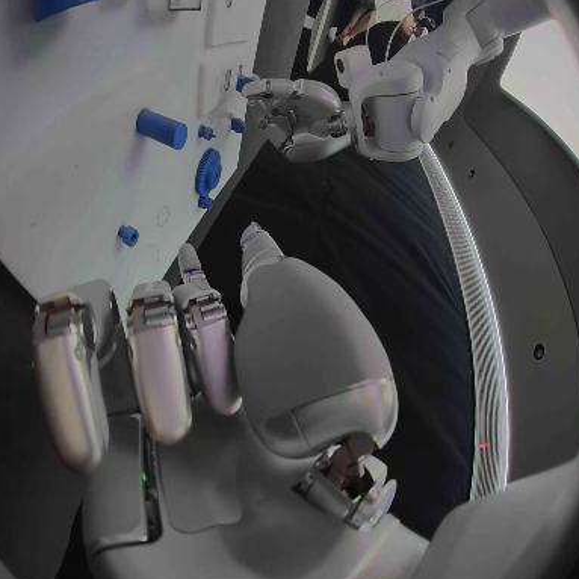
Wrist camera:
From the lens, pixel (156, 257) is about 22.0 cm away.
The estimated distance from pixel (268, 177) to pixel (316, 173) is 34.4 cm.
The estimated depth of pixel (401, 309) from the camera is 93.9 cm.
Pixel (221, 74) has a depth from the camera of 17.5 cm.
